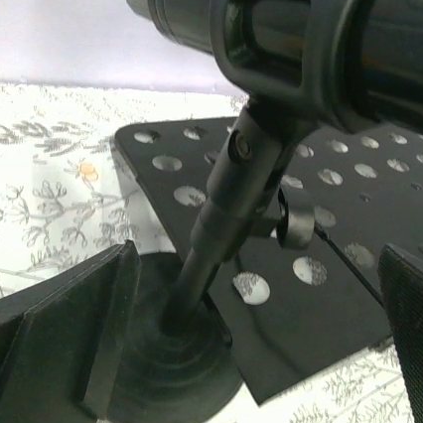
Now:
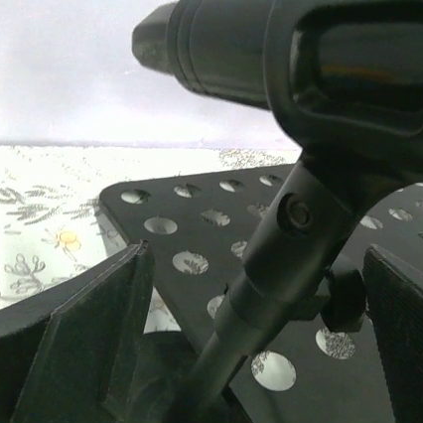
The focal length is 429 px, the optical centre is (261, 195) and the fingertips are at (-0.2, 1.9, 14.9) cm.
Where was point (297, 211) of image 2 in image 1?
[242, 144]
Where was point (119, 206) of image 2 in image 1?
[132, 144]
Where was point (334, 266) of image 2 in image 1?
[284, 195]
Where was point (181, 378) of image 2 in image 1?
[173, 287]
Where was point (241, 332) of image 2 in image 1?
[212, 245]
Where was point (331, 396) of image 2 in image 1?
[298, 310]
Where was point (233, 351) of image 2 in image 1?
[207, 260]
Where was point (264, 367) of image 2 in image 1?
[253, 291]
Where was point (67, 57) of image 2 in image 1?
[86, 3]
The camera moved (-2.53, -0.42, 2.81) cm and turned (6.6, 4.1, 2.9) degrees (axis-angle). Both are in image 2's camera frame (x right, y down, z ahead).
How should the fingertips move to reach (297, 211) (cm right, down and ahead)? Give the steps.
In image 1: (242, 144)
Lens distortion: small
Corrected for the turn = (242, 144) rotated by (-6.6, -4.1, -2.9) degrees = (210, 195)
Shift in x = 210 - 297 = -87 px
Pixels from centre = 210 - 261 = -51 px
Depth = (focal length * move right - pixels from centre * move ahead) / shift = (429 * (-2.53) - (-51) * 2.81) / (-87) = (-1085.37 - (-143.31)) / (-87) = -942.06 / (-87) = 10.8 cm
Right of the camera = (x - centre x) * depth / focal length = (297 - 261) * 10.8 / 429 = 0.9 cm
Down from the camera = (y - centre y) * depth / focal length = (211 - 195) * 10.8 / 429 = 0.4 cm
From the fingertips = (right, down, depth) - fingertips = (0.9, 0.4, 10.8) - (-0.2, 1.9, 14.9) = (1.1, -1.5, -4.1) cm
Between the fingers? no
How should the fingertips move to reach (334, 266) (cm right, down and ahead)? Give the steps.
In image 1: (284, 195)
Lens distortion: small
Corrected for the turn = (284, 195) rotated by (-6.6, -4.1, -2.9) degrees = (255, 244)
Shift in x = 255 - 334 = -79 px
Pixels from centre = 255 - 261 = -6 px
Depth = (focal length * move right - pixels from centre * move ahead) / shift = (429 * (-2.53) - (-6) * 2.81) / (-79) = (-1085.37 - (-16.86)) / (-79) = -1068.51 / (-79) = 13.5 cm
Right of the camera = (x - centre x) * depth / focal length = (334 - 261) * 13.5 / 429 = 2.3 cm
Down from the camera = (y - centre y) * depth / focal length = (266 - 195) * 13.5 / 429 = 2.2 cm
From the fingertips = (right, down, depth) - fingertips = (2.3, 2.2, 13.5) - (-0.2, 1.9, 14.9) = (2.5, 0.3, -1.4) cm
Between the fingers? maybe
